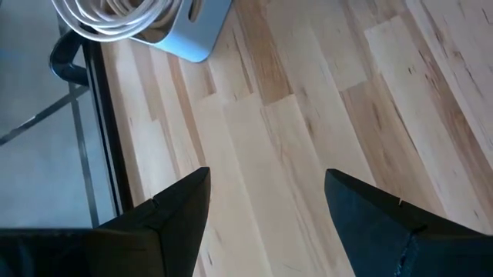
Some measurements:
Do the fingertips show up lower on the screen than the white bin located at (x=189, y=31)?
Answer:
Yes
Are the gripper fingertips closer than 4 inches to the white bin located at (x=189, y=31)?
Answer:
No
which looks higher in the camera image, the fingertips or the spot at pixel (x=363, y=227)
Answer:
The fingertips
